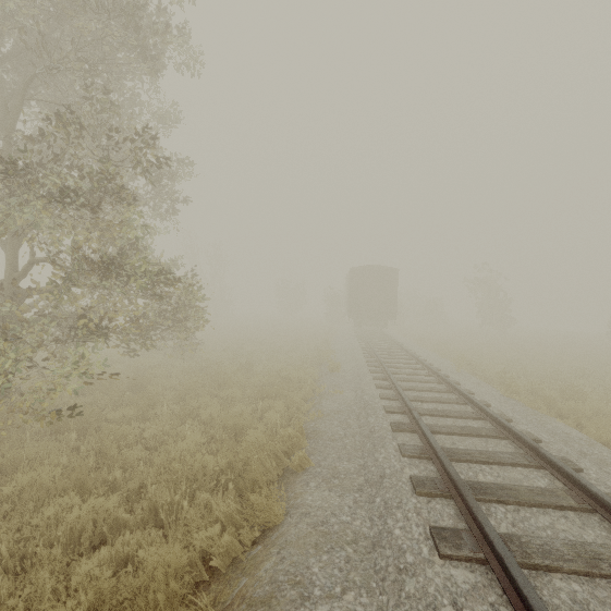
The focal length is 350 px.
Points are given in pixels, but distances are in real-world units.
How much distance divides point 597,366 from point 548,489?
1602cm

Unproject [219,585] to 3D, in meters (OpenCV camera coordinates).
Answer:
(-0.86, 2.80, 3.44)

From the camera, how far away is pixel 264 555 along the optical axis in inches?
138

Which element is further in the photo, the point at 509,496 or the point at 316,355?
the point at 316,355

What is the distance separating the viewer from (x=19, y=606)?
286cm

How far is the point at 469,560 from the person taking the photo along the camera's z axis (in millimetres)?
3084

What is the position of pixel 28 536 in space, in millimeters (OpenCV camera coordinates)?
(-3178, 2661, 3965)

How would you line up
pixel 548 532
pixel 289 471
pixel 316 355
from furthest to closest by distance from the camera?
pixel 316 355, pixel 289 471, pixel 548 532

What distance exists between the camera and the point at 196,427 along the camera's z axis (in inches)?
287

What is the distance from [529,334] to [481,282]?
23.2 ft

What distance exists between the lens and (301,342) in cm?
2102

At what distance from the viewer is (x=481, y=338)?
28.1 m

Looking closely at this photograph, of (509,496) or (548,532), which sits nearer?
(548,532)

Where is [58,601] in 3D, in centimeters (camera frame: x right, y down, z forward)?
(-239, 287, 332)

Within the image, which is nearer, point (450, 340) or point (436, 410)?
point (436, 410)

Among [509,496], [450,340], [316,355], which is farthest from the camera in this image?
[450,340]

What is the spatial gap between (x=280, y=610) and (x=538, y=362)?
17.4 metres

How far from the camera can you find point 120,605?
2.98 m

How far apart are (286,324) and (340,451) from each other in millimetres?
28305

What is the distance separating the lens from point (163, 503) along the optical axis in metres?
4.50

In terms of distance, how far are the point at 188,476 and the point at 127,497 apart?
2.99 feet

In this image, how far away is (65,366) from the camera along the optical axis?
567cm
